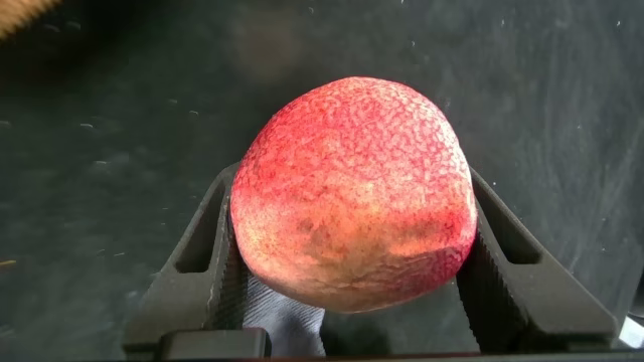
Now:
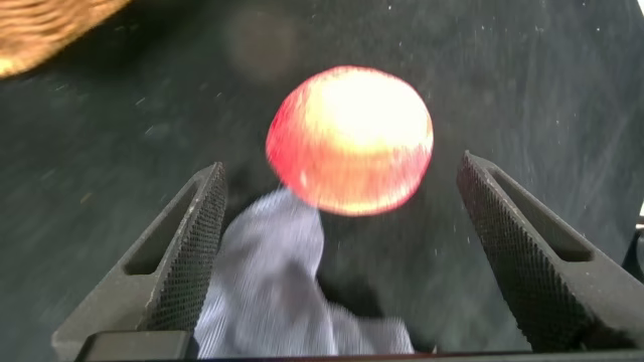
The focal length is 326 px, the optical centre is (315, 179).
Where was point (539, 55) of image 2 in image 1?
[561, 54]
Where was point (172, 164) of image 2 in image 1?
[133, 206]
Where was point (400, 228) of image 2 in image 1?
hidden
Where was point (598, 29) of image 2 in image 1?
[618, 23]
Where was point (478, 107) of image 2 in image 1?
[498, 114]
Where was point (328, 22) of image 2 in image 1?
[330, 17]
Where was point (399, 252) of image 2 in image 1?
hidden
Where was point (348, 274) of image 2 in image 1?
[357, 320]
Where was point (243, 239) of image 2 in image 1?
hidden
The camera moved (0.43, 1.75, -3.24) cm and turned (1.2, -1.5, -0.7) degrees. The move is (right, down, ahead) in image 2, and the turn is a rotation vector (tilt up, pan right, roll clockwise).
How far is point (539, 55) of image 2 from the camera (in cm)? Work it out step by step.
In image 1: (561, 54)
Lens distortion: small
With the camera's turn undone = (561, 54) rotated by (-1.2, 1.5, 0.7) degrees = (574, 62)
Disparity in x = 574 - 539 = 35 px
Pixels from centre = 574 - 315 = 259 px
Depth = (focal length * move right - pixels from centre * move ahead) / disparity = (326 * 0.43 - 259 * (-3.24)) / 35 = (140.18 - (-839.16)) / 35 = 979.34 / 35 = 28.0 cm
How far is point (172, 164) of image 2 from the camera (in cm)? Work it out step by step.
In image 1: (133, 206)
Lens distortion: small
With the camera's turn undone = (133, 206) rotated by (-1.2, 1.5, 0.7) degrees = (143, 210)
Disparity in y = 210 - 164 = 46 px
Pixels from centre = 210 - 179 = 31 px
Depth = (focal length * move down - pixels from centre * move ahead) / disparity = (326 * 1.75 - 31 * (-3.24)) / 46 = (570.5 - (-100.44)) / 46 = 670.94 / 46 = 14.6 cm
